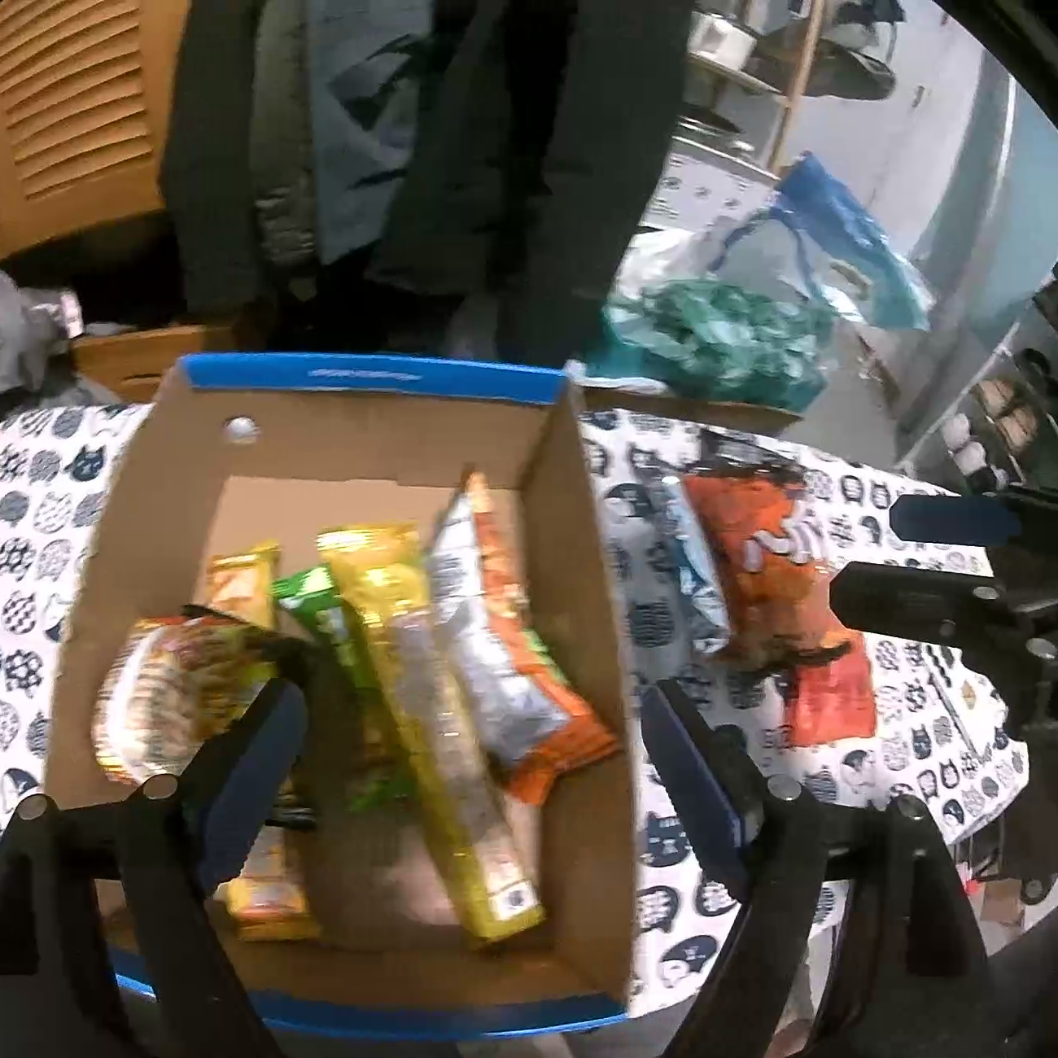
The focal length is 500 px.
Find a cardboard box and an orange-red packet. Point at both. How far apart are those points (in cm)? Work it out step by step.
Cardboard box: pixel (358, 439), depth ≈ 30.3 cm
Orange-red packet: pixel (535, 725), depth ≈ 19.4 cm
Offset across the image ≈ 17.1 cm
Depth offset = 30.3 - 19.4 = 10.9 cm
Straight-line distance = sqrt(offset across the image^2 + depth offset^2) = sqrt(17.1^2 + 10.9^2) = 20.3 cm
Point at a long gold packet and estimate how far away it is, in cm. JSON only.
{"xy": [376, 563], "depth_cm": 20.9}
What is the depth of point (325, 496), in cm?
33.4
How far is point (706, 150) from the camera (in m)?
0.483
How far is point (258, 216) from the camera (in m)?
0.413
